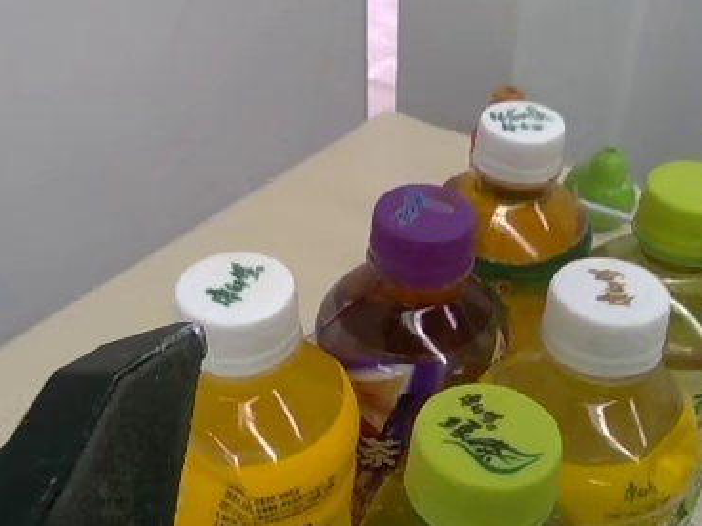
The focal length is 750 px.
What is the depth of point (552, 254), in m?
0.267
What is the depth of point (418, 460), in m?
0.148
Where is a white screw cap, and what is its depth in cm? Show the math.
Location: (239, 296)
Endpoints: (224, 254), (258, 371)
Apparent span = sqrt((258 - 224)**2 + (371 - 254)**2) = 122 px
Physical span ~ 3.1 cm
Distance from the camera = focal length * physical span / apparent span = 750 * 3.1 / 122 = 19.1 cm
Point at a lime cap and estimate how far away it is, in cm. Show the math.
Location: (481, 473)
Endpoints: (408, 454), (557, 479)
Apparent span = sqrt((557 - 408)**2 + (479 - 454)**2) = 151 px
Physical span ~ 2.9 cm
Distance from the camera = focal length * physical span / apparent span = 750 * 2.9 / 151 = 14.4 cm
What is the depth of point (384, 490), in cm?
17.4
